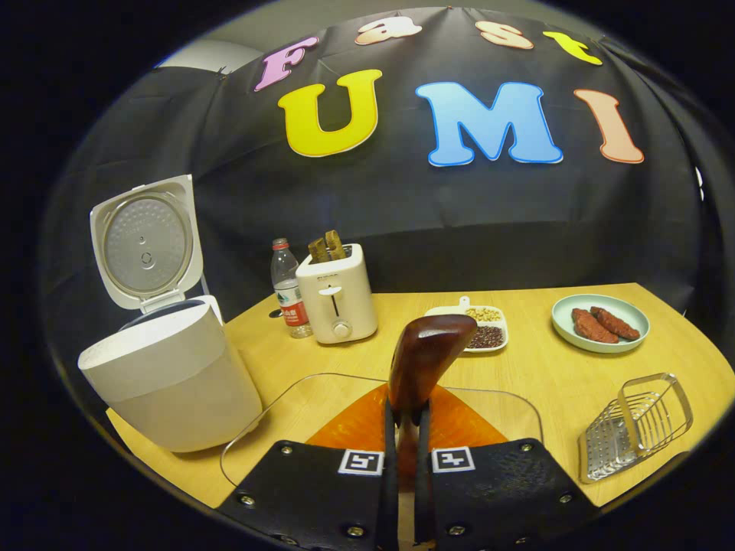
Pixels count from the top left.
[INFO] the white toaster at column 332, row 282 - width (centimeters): 12.2
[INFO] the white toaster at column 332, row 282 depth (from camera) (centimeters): 39.8
